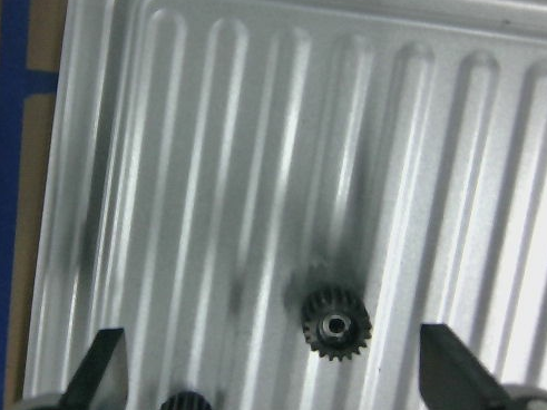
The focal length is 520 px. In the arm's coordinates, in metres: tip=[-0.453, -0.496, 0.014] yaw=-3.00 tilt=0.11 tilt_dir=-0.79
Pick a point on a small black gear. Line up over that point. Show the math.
Small black gear: pixel (334, 315)
Spot straight below the gripper: (270, 321)
Error right in the picture ≈ 0.021 m
Error up in the picture ≈ 0.005 m
Picture right, in the arm's axes = (cos(yaw), sin(yaw)) = (cos(-3.00), sin(-3.00)) = (-0.990, -0.141)
Picture up, in the arm's axes = (-sin(yaw), cos(yaw)) = (0.141, -0.990)
Move = error right × picture right + error up × picture up = 0.021 × (-0.990, -0.141) + 0.005 × (0.141, -0.990) = (-0.020, -0.008) m
Target = tip + move = (-0.453, -0.496) + (-0.020, -0.008) = (-0.473, -0.504) m
Length of the move = √((-0.020)² + (-0.008)²) = 0.022 m
Lined up before moving (within 0.02 m)? 0.022 ≥ 0.02, so no
